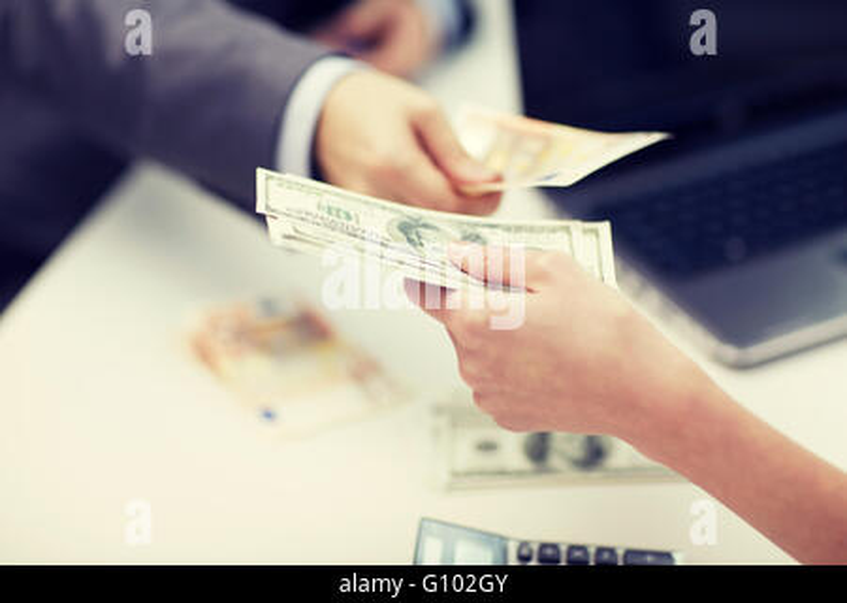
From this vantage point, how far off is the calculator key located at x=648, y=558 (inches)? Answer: 22.6 in
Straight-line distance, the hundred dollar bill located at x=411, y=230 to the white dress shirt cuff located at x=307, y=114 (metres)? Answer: 0.149 m
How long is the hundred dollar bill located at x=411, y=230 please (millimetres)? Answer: 149 mm
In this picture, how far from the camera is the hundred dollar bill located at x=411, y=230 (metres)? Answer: 0.571 m
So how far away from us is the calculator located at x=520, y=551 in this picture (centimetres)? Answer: 58.1 cm
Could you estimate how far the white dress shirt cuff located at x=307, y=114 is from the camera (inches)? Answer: 27.3 in
